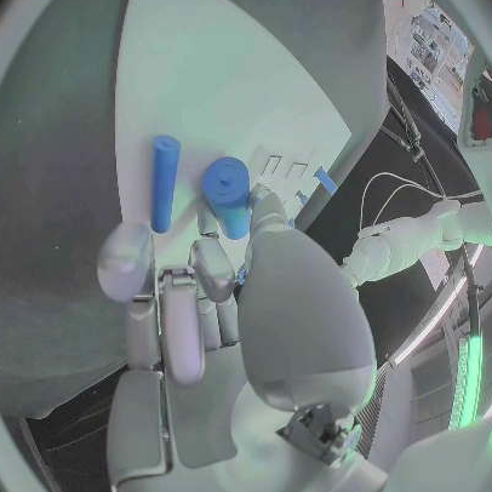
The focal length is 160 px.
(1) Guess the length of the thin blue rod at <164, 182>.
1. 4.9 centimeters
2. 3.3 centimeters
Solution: 1
